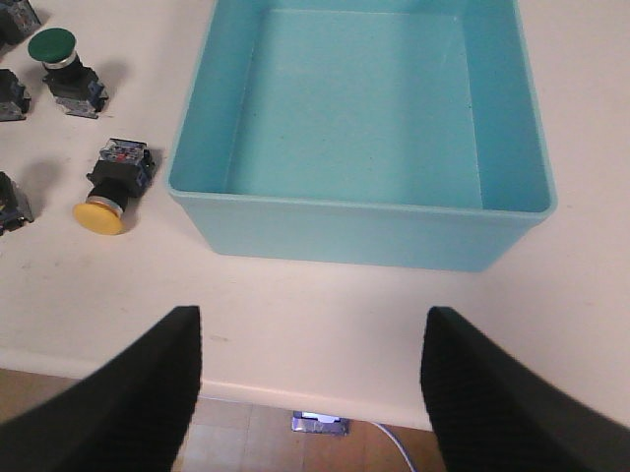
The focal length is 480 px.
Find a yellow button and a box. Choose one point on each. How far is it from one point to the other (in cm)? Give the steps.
Yellow button: at (94, 216), depth: about 37.8 cm
Box: at (359, 132), depth: about 44.2 cm
Difference across the image: about 22.6 cm
Depth difference = 44.2 - 37.8 = 6.4 cm
Total distance = sqrt(difference across the image^2 + depth difference^2) = sqrt(22.6^2 + 6.4^2) = 23.5 cm
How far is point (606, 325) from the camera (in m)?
0.360
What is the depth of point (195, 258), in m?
0.387
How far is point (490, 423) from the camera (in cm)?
8.1
